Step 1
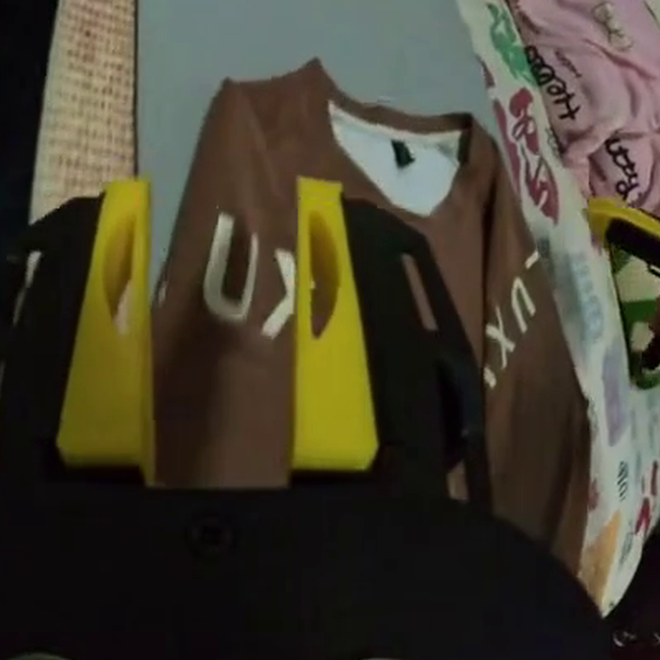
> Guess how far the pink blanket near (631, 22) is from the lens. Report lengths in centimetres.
about 67.1 cm
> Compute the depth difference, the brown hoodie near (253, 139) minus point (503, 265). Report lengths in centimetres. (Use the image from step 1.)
about -18.3 cm
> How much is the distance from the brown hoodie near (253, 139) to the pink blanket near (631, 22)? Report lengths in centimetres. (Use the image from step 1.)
about 87.3 cm
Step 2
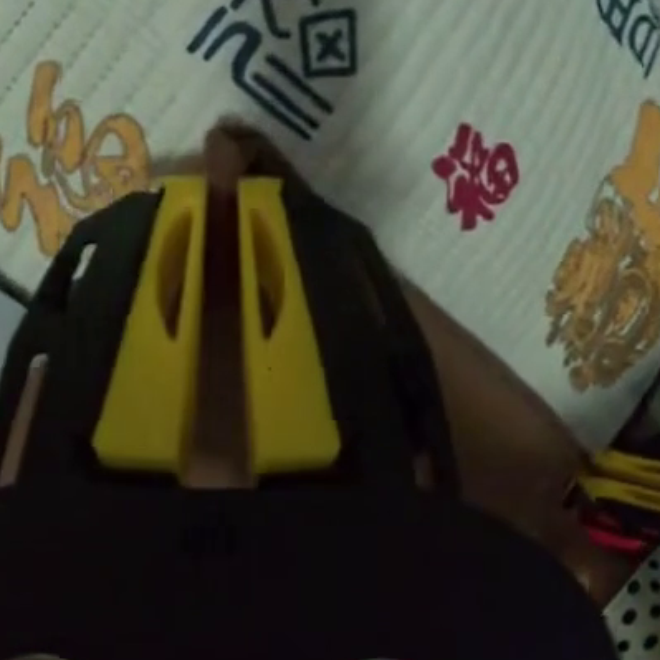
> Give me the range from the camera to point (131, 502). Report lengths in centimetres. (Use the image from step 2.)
about 5.7 cm
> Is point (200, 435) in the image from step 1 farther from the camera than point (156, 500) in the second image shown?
yep
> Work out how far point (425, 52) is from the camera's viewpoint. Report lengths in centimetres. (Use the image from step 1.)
about 46.7 cm
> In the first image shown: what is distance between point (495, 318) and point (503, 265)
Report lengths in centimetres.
about 5.6 cm
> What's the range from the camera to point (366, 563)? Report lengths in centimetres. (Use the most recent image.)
about 5.9 cm
